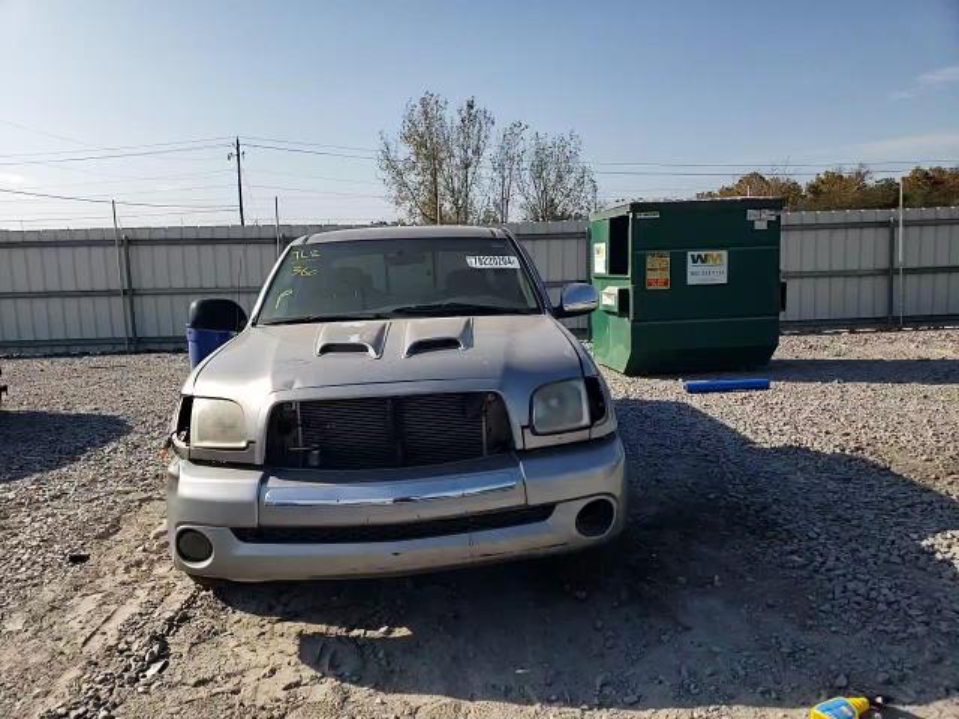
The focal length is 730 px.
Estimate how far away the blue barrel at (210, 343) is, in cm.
528.1
